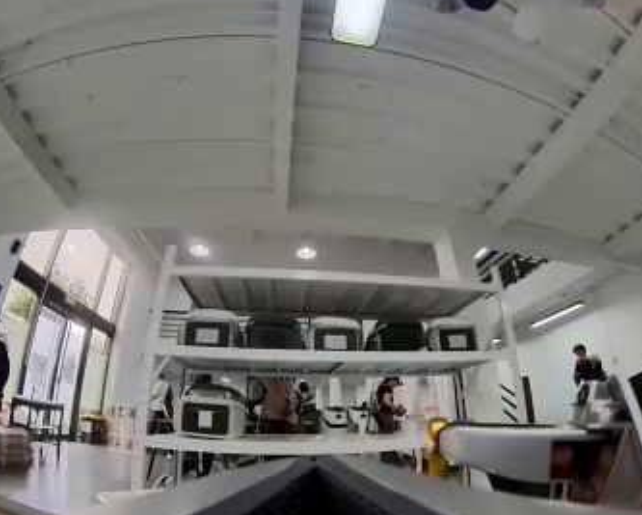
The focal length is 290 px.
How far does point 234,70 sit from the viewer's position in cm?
149.1

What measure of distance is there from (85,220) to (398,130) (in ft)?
8.18

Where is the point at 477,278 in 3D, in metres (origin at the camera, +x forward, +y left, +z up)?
(2.309, -1.303, -0.141)

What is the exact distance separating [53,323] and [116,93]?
3.58 m

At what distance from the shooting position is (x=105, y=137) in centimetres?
169.7

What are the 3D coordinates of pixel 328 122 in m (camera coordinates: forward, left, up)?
(1.862, -0.056, 0.873)

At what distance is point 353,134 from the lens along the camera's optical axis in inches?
76.45

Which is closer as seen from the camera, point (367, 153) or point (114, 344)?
point (367, 153)

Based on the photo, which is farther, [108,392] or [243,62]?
[108,392]

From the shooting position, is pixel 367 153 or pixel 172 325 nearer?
pixel 367 153

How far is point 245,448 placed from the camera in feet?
3.26

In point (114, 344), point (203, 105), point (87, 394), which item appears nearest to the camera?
point (203, 105)

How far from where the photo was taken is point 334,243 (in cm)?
513.0

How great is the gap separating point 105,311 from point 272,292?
431.7 centimetres

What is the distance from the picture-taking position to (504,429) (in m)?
0.14

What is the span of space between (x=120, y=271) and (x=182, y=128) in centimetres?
432.9

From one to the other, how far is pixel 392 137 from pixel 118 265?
17.041ft

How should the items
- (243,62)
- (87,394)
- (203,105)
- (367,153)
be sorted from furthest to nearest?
(87,394) > (367,153) > (203,105) > (243,62)

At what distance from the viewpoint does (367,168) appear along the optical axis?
221.7 centimetres

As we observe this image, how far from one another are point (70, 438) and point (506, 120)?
596.6 centimetres

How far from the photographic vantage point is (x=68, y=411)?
2.89m

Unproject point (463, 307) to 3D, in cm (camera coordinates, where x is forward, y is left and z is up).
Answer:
(192.9, -100.3, -32.2)

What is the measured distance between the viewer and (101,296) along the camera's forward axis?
420.5 centimetres
